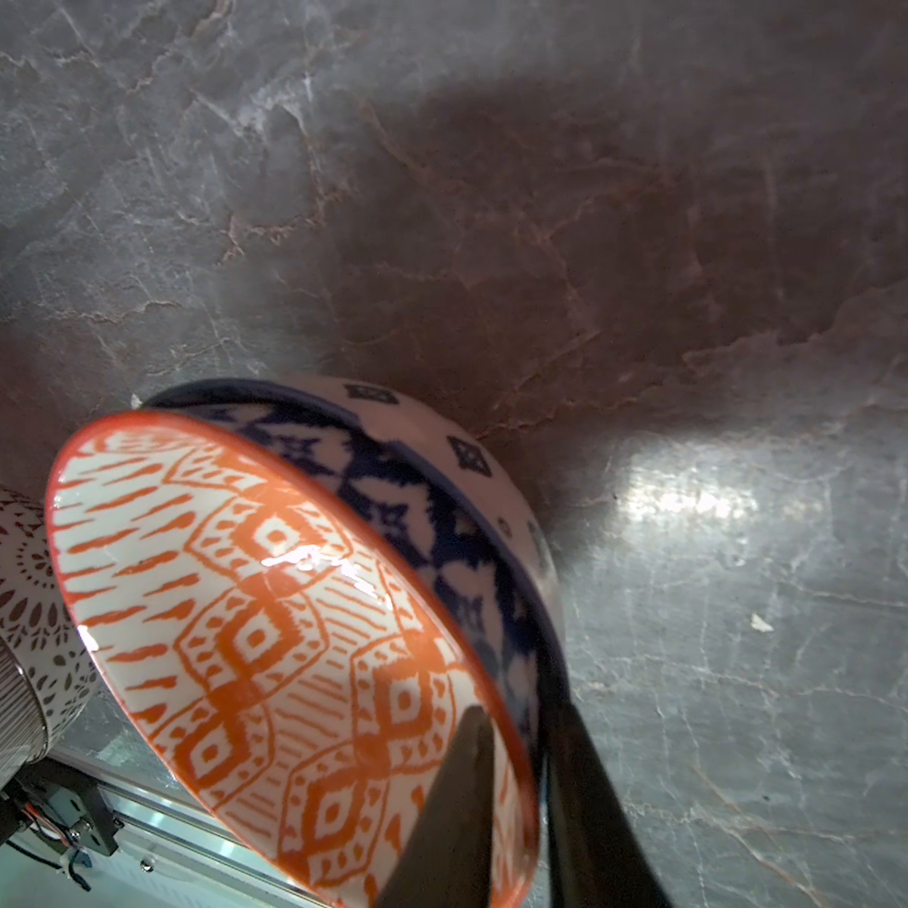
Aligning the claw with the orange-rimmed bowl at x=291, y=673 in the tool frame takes 6.4 cm to the left and 3.2 cm down.
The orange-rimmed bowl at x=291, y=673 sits 8.2 cm from the gripper's fingertips.
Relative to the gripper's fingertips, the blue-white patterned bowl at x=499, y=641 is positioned 0.3 cm to the left, 2.8 cm up and 0.6 cm back.
